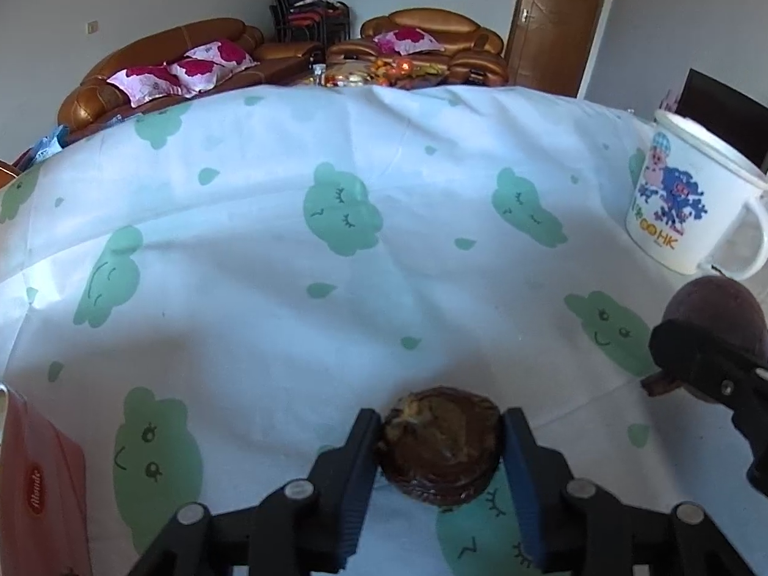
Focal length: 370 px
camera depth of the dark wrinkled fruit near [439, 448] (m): 0.102
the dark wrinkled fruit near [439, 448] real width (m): 0.035
